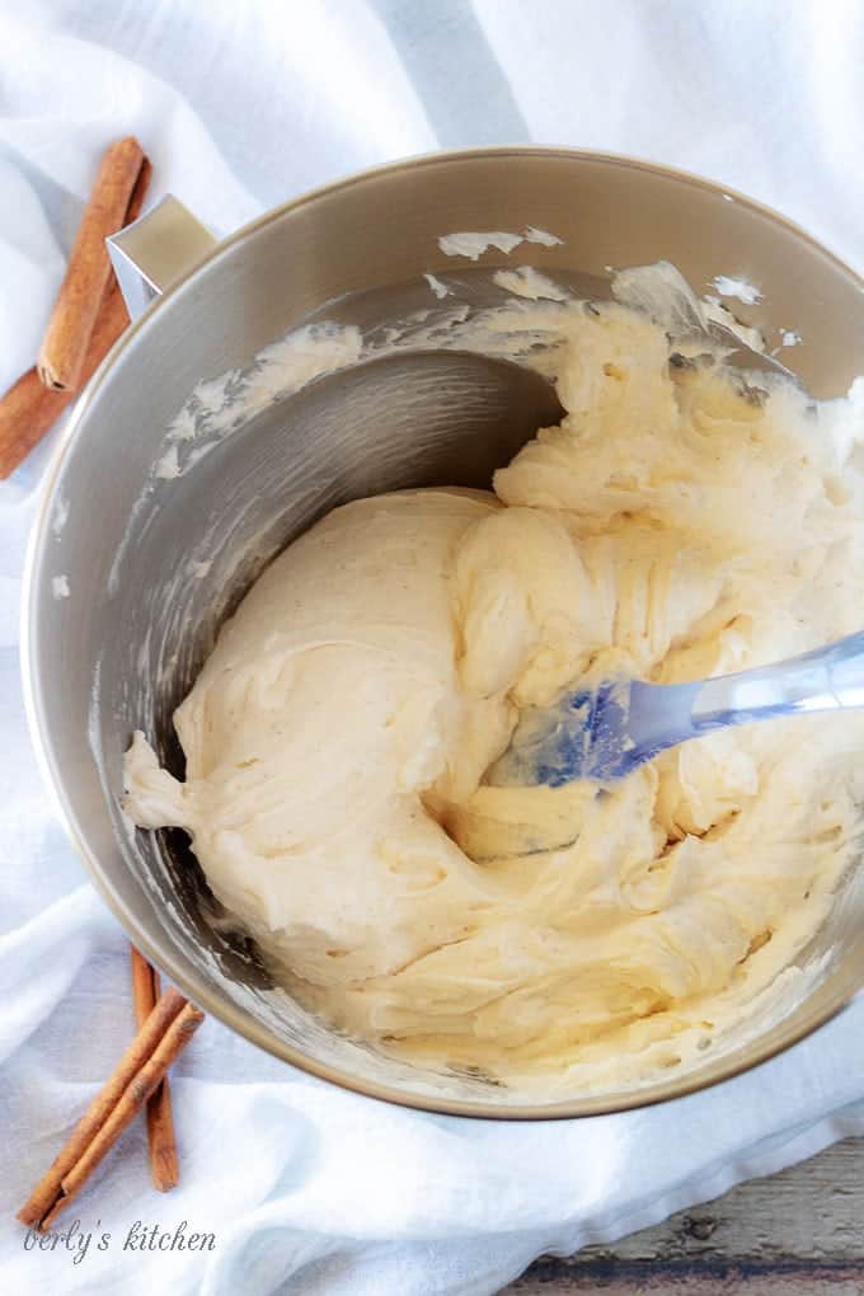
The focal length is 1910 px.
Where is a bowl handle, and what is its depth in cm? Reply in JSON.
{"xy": [156, 252], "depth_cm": 44.8}
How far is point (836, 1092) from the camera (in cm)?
53.6
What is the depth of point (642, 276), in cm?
47.8
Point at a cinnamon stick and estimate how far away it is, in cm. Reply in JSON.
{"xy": [88, 267], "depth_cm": 56.3}
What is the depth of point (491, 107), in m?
0.560
